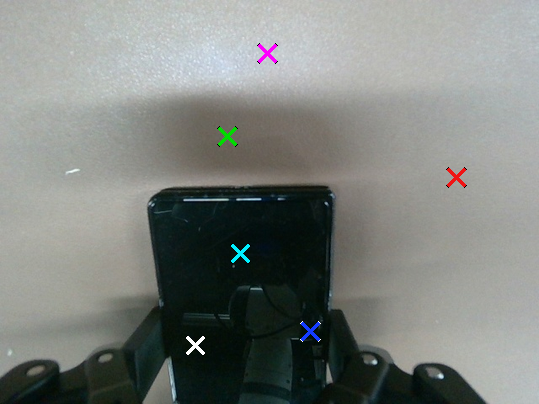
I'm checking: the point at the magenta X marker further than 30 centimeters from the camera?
no
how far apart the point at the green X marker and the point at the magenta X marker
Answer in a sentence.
It comes to 3.3 centimeters.
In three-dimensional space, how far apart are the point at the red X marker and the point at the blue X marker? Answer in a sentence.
They're about 8.8 centimeters apart.
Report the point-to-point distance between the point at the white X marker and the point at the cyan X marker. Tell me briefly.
roughly 4.7 centimeters
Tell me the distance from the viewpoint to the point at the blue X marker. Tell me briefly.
Depth: 13.6 centimeters.
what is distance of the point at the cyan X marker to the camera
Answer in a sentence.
The depth is 12.8 centimeters.
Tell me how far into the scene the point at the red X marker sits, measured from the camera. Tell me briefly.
Somewhere near 13.5 centimeters.
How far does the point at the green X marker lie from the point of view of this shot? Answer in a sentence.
It's about 12.5 centimeters away.
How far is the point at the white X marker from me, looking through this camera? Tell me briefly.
Estimated at 13.8 centimeters.
